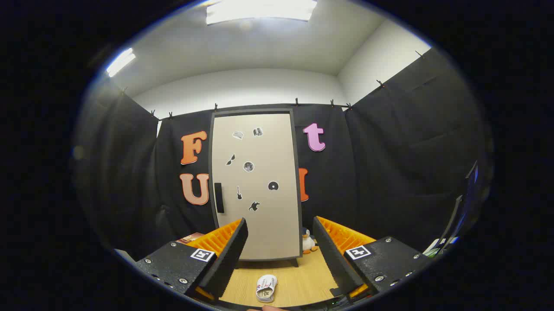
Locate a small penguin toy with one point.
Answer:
(308, 242)

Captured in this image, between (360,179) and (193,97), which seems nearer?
(360,179)

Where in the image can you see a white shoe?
(265, 287)

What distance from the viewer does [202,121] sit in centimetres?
117.7

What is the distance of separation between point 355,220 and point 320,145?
0.884 m

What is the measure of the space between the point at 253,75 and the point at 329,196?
2104mm

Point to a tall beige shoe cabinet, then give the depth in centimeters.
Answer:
(255, 181), 57.5 centimeters

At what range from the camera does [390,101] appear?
0.799 meters

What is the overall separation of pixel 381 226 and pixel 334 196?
565mm

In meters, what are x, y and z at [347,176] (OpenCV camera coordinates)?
(0.605, 0.159, 1.181)

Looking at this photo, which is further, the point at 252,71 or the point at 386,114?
the point at 252,71

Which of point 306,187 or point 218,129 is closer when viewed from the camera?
point 218,129

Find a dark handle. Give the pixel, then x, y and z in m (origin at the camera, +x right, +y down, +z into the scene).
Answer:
(219, 197), at (-0.249, 0.169, 0.518)

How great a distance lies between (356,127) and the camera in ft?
4.003

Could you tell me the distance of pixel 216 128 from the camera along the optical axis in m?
0.598

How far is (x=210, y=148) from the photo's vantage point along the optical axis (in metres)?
0.581

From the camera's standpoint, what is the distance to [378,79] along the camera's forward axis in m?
1.125

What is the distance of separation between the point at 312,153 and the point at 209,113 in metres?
1.086

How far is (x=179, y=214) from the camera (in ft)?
3.175

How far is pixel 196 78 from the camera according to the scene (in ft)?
5.139

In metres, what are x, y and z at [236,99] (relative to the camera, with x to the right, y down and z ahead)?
(-0.568, -0.899, 1.593)
